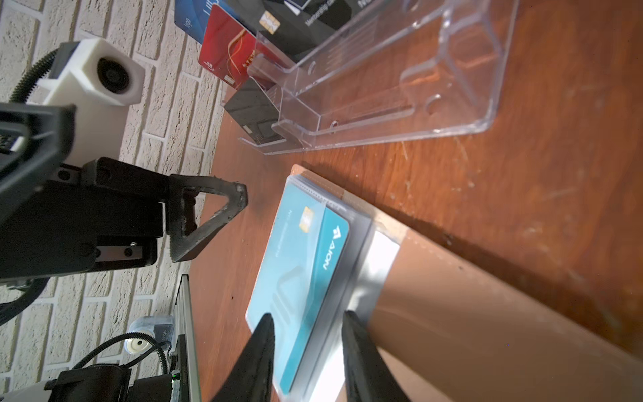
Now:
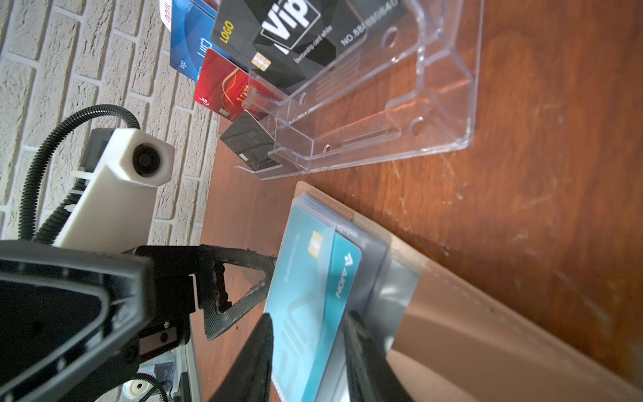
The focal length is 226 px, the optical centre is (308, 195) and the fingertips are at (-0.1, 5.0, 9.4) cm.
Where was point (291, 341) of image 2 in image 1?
[279, 312]
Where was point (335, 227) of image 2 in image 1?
[326, 202]
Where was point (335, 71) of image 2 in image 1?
[348, 37]
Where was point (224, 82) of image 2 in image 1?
[230, 45]
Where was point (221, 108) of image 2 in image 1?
[226, 75]
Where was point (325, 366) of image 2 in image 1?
[308, 337]
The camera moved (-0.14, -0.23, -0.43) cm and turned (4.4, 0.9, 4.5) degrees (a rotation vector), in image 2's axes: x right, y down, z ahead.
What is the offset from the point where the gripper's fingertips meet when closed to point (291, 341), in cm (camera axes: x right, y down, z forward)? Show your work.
Match in image 1: (279, 312)
Lens distortion: small
With the camera's turn undone = (279, 312) rotated by (-4.4, -0.9, -4.5) degrees = (284, 337)
Shift in x = 284 - 291 = -7 px, too small to triangulate
Depth by eye ~ 11.5 cm
Right of the camera ~ -0.8 cm
Down from the camera ~ 6.9 cm
From the fingertips = (right, down, depth) - fingertips = (-0.8, 6.9, 11.5) - (-0.1, 5.0, 9.4) = (-0.7, 1.9, 2.1) cm
Would closing now pinch that exact spot? no
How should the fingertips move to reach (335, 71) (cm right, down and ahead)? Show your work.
Match in image 1: (348, 37)
Lens distortion: small, but non-square pixels can throw off triangulation
Depth by eye ~ 11.1 cm
Right of the camera ~ 1.3 cm
Down from the camera ~ -5.7 cm
From the fingertips = (right, down, depth) - fingertips = (1.3, -5.7, 11.1) - (-0.1, 5.0, 9.4) = (1.4, -10.7, 1.7) cm
Would closing now pinch that exact spot? no
